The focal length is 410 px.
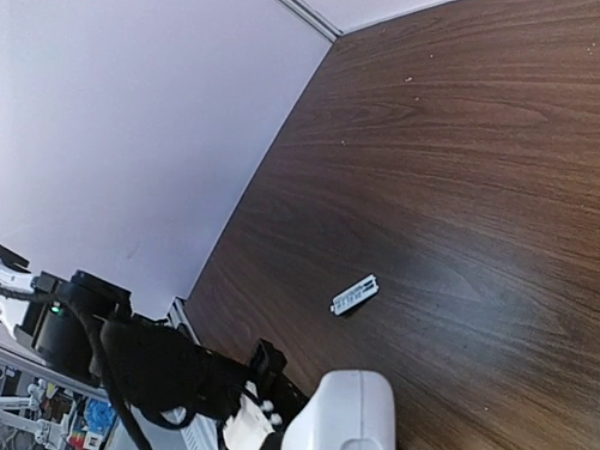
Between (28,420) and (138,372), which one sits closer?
(138,372)

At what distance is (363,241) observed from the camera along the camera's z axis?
47.0 centimetres

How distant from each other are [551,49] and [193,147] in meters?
0.697

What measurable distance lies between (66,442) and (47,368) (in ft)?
2.237

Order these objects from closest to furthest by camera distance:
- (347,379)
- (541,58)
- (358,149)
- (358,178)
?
(347,379) < (541,58) < (358,178) < (358,149)

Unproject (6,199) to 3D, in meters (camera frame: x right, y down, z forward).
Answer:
(-0.598, -0.055, 0.680)

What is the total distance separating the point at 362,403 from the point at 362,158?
1.672ft

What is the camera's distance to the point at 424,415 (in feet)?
0.986

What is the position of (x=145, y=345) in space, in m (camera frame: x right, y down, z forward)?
(-0.095, 0.072, 0.228)

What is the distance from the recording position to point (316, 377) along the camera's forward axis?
16.70 inches

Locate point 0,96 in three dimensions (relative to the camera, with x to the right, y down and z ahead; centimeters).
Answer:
(-60.3, -25.9, 63.7)

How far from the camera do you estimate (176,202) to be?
0.845m

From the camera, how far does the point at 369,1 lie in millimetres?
743

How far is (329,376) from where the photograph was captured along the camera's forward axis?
0.235ft

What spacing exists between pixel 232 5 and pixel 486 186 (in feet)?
2.377

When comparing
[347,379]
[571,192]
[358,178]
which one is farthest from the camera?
[358,178]

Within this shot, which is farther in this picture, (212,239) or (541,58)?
(212,239)

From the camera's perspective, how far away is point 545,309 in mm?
261

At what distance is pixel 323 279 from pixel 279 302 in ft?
0.290

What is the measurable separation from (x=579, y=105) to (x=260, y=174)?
0.622 meters

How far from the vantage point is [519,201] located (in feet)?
1.055

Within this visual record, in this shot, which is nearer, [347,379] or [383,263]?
[347,379]

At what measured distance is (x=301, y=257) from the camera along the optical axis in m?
0.559
